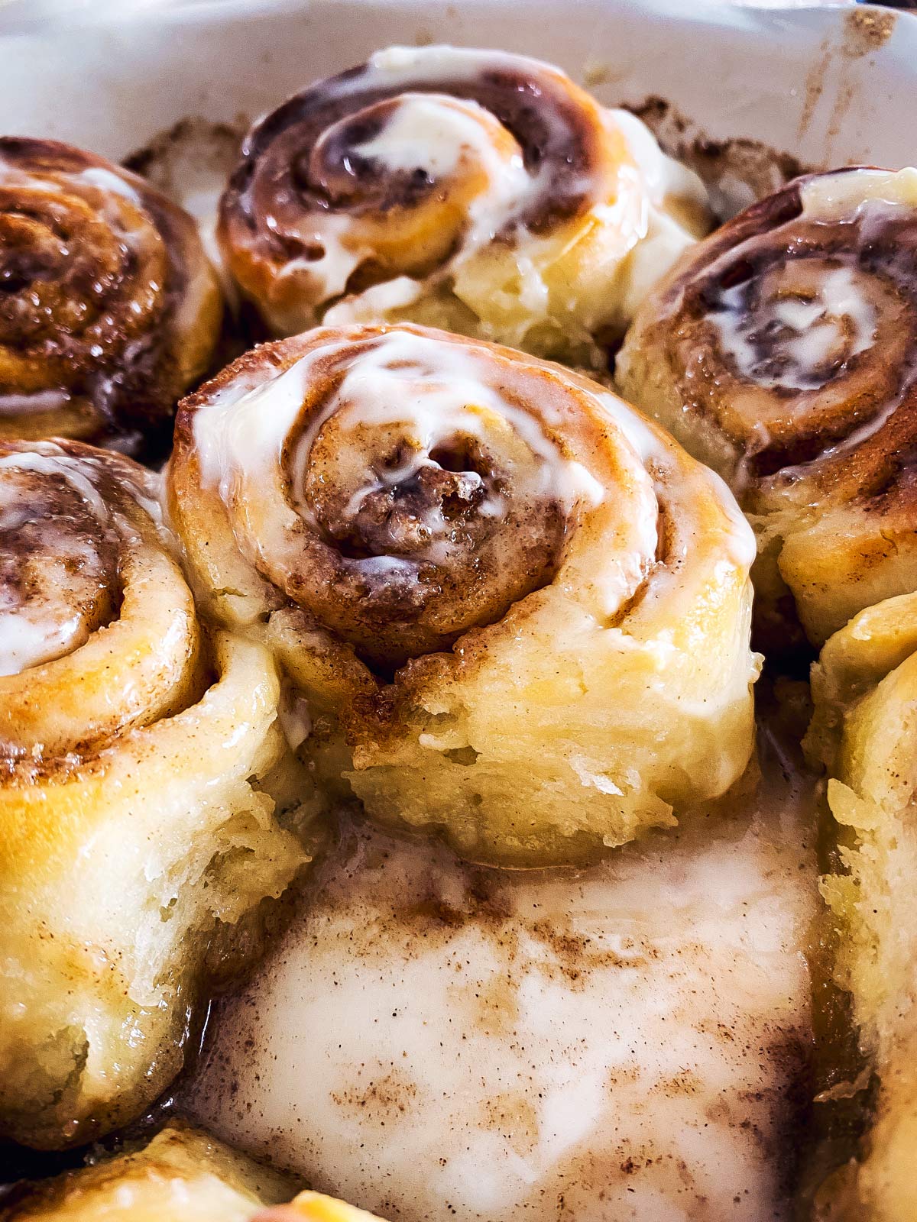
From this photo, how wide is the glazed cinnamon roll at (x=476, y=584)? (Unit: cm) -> 8.7 centimeters
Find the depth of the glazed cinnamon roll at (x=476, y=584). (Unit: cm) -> 20.6 centimeters
